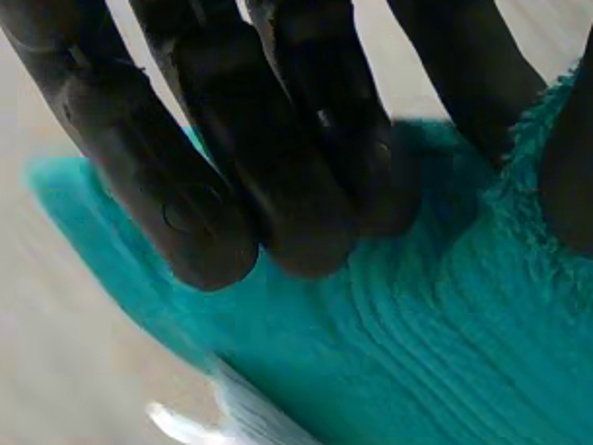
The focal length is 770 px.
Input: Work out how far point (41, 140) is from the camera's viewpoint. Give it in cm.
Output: 61.7
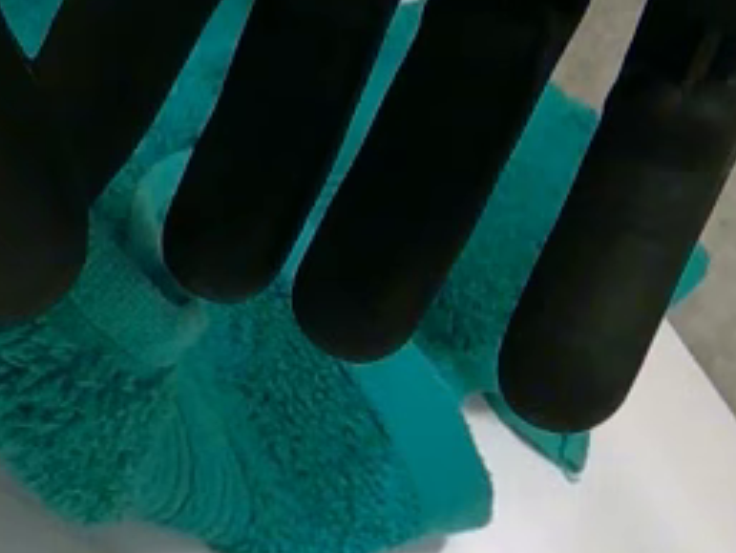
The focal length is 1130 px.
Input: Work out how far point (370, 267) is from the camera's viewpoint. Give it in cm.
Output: 13.1
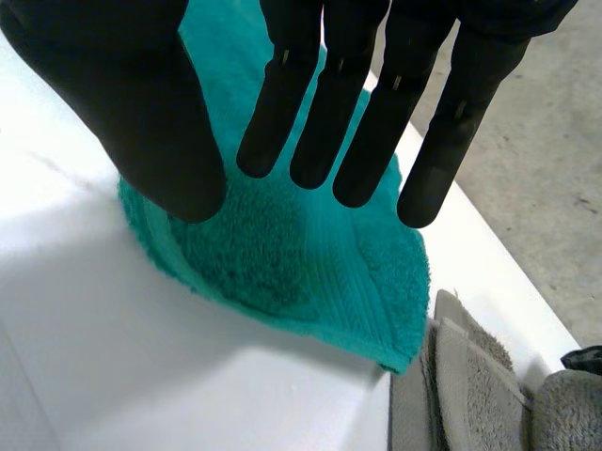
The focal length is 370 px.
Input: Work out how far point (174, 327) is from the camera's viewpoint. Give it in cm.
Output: 13.5
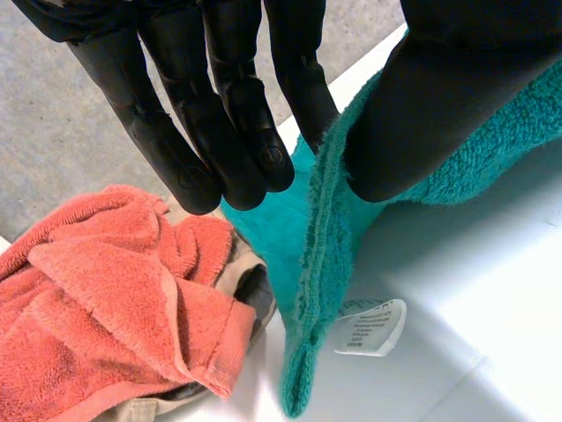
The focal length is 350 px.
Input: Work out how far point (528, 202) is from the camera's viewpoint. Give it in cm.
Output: 19.3
